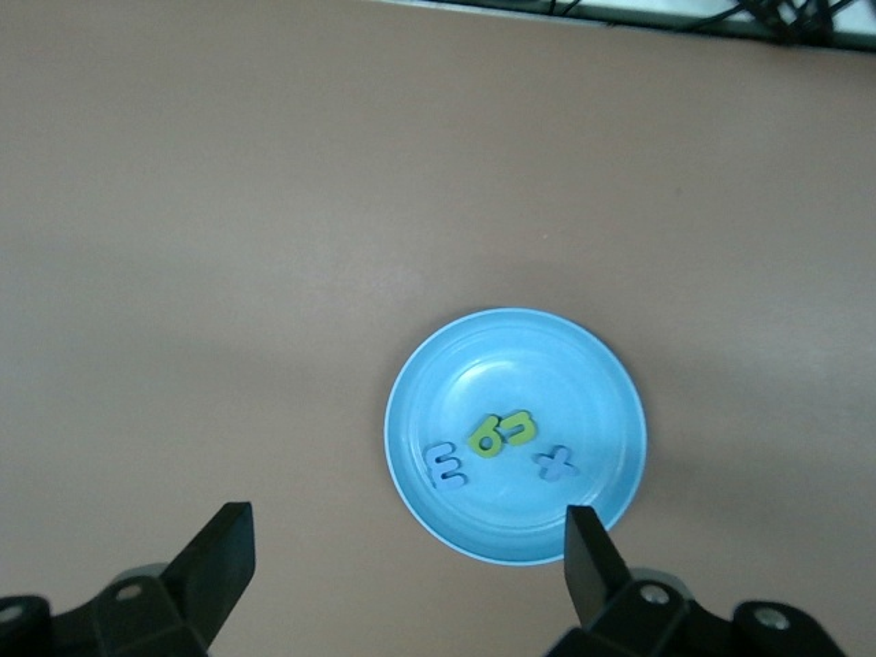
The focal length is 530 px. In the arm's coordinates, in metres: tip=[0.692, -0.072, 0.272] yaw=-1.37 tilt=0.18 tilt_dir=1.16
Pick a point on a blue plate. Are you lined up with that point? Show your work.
Blue plate: pixel (515, 418)
Where the gripper would land: (478, 414)
Offset right in the picture ≈ 0.029 m
Offset up in the picture ≈ -0.002 m
Picture right, in the arm's axes = (cos(yaw), sin(yaw)) = (cos(-1.37), sin(-1.37)) = (0.199, -0.980)
Picture up, in the arm's axes = (-sin(yaw), cos(yaw)) = (0.980, 0.199)
Move = offset right × picture right + offset up × picture up = 0.029 × (0.199, -0.980) + (-0.002) × (0.980, 0.199) = (0.004, -0.029) m
New position = tip + move = (0.692, -0.072) + (0.004, -0.029) = (0.696, -0.101) m
Distance to move = √(0.004² + (-0.029)²) = 0.029 m
Lined up (within 0.02 m)? 0.029 ≥ 0.02, so no
